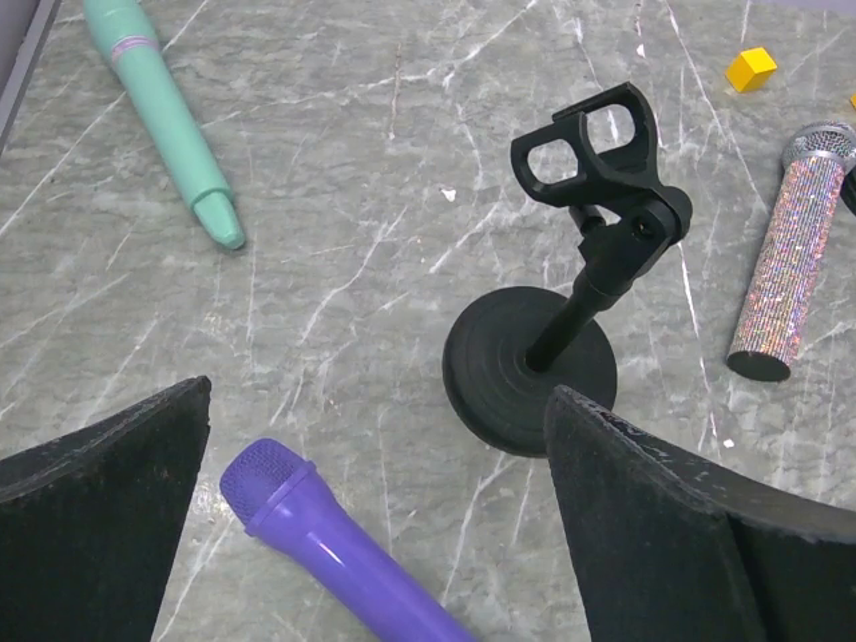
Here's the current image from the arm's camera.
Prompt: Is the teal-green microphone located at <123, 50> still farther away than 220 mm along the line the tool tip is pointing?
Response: Yes

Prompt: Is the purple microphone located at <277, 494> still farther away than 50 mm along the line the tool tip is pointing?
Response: No

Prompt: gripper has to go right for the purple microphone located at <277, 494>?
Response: No

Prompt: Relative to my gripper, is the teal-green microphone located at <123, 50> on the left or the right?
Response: left

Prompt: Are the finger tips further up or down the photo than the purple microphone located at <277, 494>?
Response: Up

